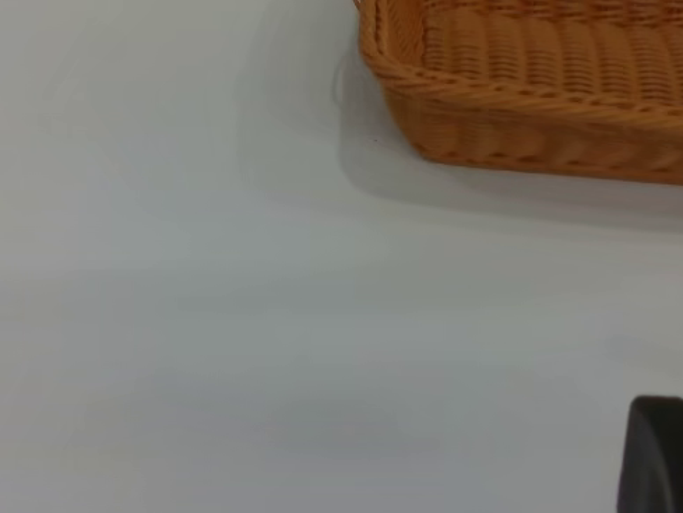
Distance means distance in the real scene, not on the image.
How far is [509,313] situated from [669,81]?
0.20 m

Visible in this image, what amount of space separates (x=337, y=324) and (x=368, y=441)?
0.215 ft

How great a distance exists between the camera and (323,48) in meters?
0.55

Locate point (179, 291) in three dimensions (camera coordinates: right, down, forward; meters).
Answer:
(-0.086, 0.019, 0.457)

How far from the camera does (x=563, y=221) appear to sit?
478mm

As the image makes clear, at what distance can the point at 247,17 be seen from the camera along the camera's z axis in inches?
22.17

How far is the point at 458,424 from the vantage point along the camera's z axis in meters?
0.41

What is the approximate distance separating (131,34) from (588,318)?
334mm

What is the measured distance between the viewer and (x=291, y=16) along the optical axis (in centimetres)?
56.2

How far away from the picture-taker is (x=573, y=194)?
1.599ft

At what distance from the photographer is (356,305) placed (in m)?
0.45

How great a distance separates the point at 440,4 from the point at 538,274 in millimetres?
209

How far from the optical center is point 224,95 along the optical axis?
20.93 inches

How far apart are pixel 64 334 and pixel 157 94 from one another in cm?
16.7

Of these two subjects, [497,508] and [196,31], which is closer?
[497,508]

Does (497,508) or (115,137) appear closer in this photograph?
(497,508)

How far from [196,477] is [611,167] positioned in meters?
0.28

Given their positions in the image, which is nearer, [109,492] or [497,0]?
[109,492]

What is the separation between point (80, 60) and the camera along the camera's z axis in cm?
54.6

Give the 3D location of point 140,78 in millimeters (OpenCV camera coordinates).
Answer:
(-124, -110, 538)

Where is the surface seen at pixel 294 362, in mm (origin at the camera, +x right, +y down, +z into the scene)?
(-24, 54, 433)
